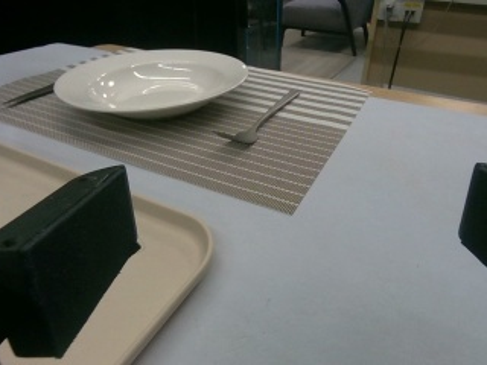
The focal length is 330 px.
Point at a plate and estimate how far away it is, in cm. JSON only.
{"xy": [155, 84], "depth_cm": 43.2}
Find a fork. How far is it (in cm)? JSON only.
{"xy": [245, 137], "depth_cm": 33.2}
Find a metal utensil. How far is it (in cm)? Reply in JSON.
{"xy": [44, 90], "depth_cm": 43.3}
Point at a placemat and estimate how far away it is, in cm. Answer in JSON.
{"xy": [264, 172], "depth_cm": 28.5}
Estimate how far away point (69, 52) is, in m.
0.585
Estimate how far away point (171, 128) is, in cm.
35.0
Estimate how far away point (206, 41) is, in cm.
147.0
